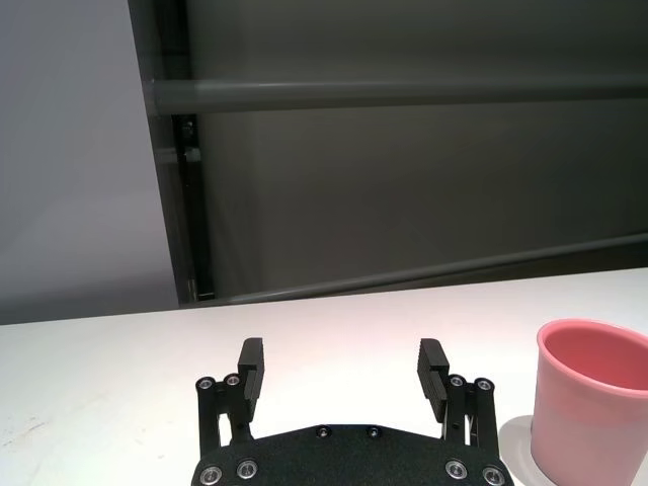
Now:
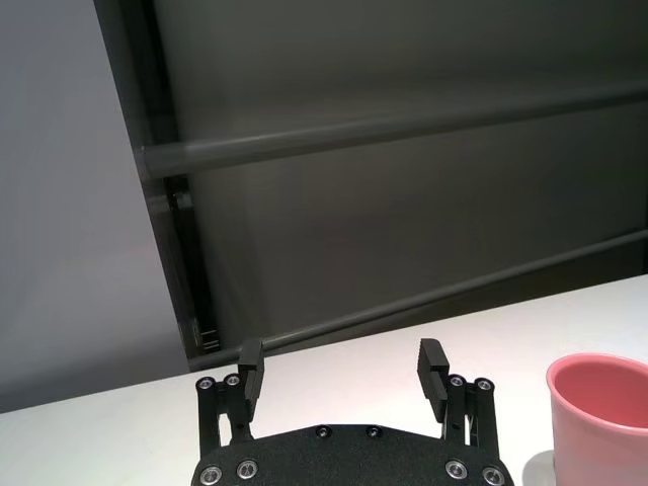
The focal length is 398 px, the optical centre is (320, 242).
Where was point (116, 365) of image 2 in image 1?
[110, 295]
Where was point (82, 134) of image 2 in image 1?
[90, 53]
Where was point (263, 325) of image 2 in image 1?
[260, 280]
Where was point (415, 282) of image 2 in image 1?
[416, 255]
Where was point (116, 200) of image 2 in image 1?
[121, 128]
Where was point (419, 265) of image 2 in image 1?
[422, 238]
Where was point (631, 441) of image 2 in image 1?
[614, 402]
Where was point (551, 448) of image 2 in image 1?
[530, 412]
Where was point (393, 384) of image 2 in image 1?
[382, 339]
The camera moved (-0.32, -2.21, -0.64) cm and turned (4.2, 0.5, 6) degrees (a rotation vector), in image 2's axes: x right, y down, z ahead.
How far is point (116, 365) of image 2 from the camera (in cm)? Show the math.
Match in image 1: (110, 295)
Lens distortion: small
Corrected for the turn = (110, 295) rotated by (-4.2, -0.5, -6) degrees = (111, 348)
Shift in y = 348 − 365 = -17 px
Pixels from centre = 348 − 242 = 106 px
Depth = (focal length × move down − pixels from centre × move ahead) / shift = (398 × (-2.21) − 106 × (-0.64)) / (-17) = (-879.58 − (-67.84)) / (-17) = -811.74 / (-17) = 47.7 cm
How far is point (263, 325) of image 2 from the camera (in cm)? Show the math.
Match in image 1: (260, 280)
Lens distortion: small
Corrected for the turn = (260, 280) rotated by (-4.2, -0.5, -6) degrees = (262, 316)
Shift in y = 316 − 325 = -9 px, too small to triangulate
Depth by eye ≈ 90.9 cm
